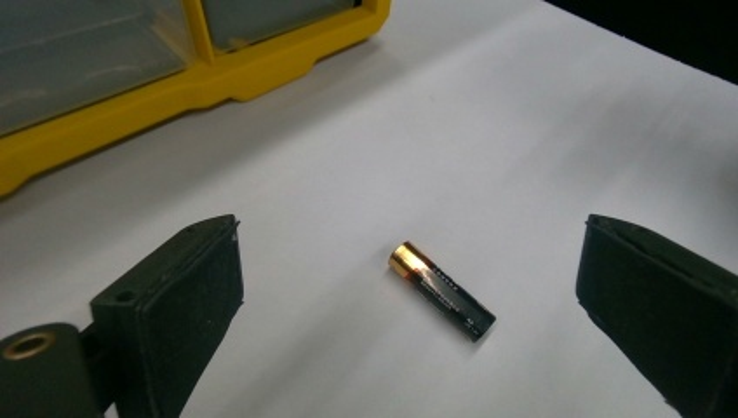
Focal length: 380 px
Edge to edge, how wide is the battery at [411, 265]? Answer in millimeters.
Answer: Close to 13 mm.
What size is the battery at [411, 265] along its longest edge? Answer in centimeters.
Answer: Roughly 4.7 cm.
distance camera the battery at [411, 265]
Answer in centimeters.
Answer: Roughly 16.1 cm.
